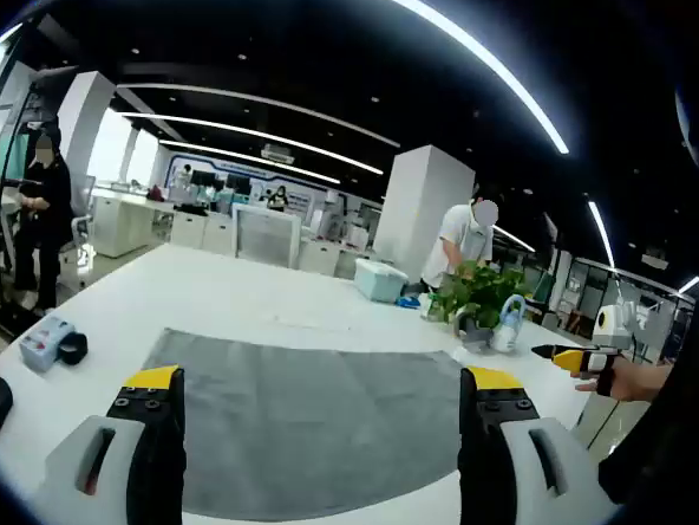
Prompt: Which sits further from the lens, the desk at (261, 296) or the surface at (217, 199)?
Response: It would be the surface at (217, 199).

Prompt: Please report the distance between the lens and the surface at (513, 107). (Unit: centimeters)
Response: It's roughly 196.4 centimeters from the lens.

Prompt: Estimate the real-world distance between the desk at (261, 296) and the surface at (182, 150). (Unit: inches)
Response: That's roughly 258.8 inches.

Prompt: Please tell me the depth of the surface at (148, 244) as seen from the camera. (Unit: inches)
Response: The camera is 122.5 inches from the surface at (148, 244).

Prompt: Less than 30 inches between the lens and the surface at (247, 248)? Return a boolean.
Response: false

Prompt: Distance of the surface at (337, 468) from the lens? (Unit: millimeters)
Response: It's about 214 millimeters away.

